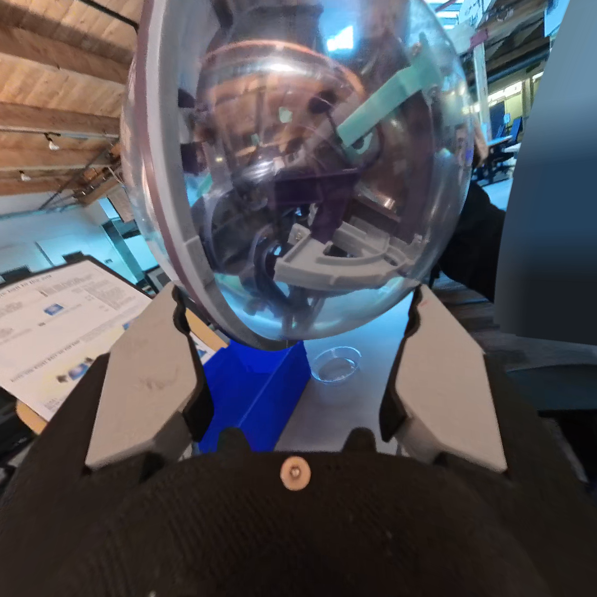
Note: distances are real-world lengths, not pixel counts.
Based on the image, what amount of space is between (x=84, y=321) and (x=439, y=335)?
0.652 metres

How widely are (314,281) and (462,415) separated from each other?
59mm

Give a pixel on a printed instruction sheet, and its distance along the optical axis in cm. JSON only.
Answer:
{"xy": [61, 326], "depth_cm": 49.2}

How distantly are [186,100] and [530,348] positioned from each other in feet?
5.889

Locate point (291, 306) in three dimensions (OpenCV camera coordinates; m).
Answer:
(-0.003, 0.003, 0.104)

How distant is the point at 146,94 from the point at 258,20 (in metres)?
0.046

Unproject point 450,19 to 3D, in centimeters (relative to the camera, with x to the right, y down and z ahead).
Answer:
(301.4, -552.0, 495.9)

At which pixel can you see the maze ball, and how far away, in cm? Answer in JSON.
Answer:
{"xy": [307, 161], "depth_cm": 8.6}

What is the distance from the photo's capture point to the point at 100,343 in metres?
0.499

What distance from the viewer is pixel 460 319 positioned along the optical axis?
5.633 feet

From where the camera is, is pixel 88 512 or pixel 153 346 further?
pixel 153 346

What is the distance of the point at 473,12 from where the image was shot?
15.552 ft

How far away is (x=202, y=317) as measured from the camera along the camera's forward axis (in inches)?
34.32

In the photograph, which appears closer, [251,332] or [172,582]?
[172,582]

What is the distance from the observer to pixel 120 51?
3061mm

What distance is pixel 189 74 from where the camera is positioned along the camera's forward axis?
7.5 centimetres

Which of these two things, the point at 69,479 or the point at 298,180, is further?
the point at 298,180

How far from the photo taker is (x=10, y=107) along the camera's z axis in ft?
10.474

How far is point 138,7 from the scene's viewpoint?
8.654 feet
